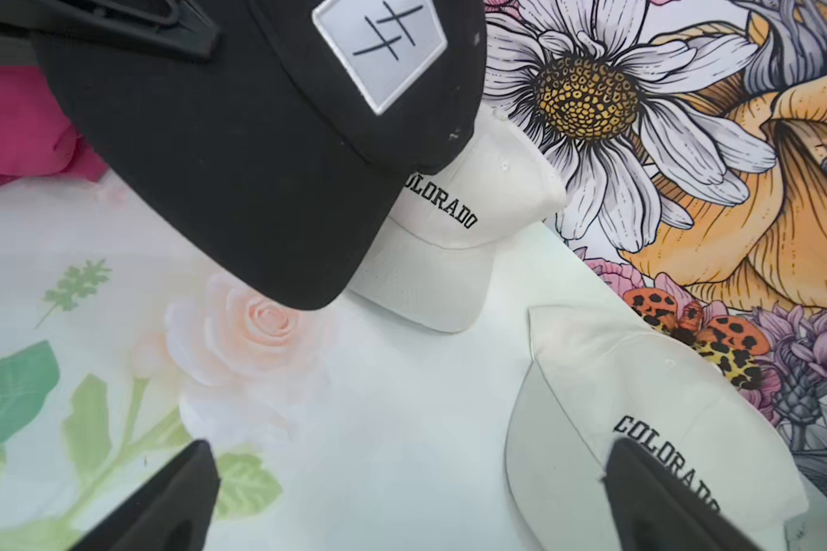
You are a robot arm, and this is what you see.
Relative to the black cap at <271, 144>, the fabric at <616, 380> in camera depth is farther.
Carrying the fabric at <616, 380> to the black cap at <271, 144> means a horizontal move to the left in the frame.
Vertical direction of the fabric at <616, 380> from the black cap at <271, 144> in the frame: down
